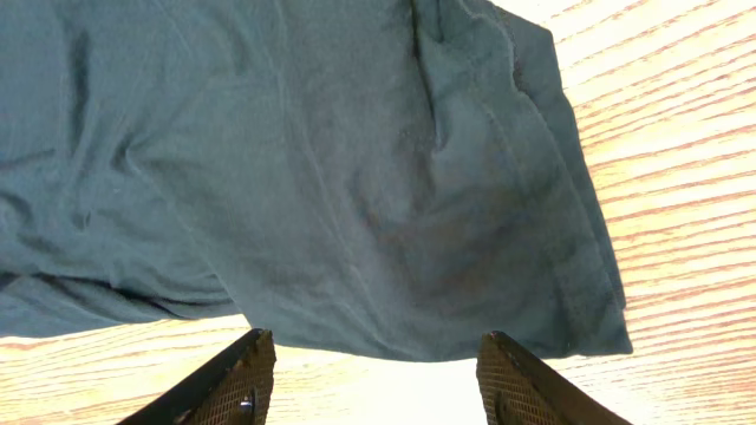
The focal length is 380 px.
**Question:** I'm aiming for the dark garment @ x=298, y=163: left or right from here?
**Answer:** left

